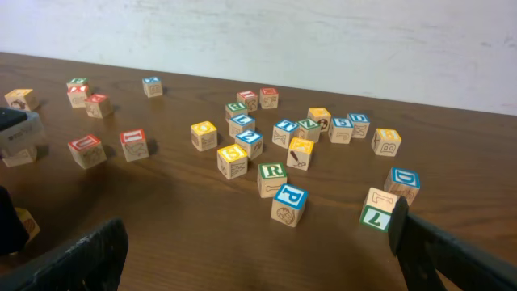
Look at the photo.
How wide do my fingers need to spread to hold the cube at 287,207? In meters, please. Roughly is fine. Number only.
0.03
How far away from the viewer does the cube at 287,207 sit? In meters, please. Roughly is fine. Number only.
0.27
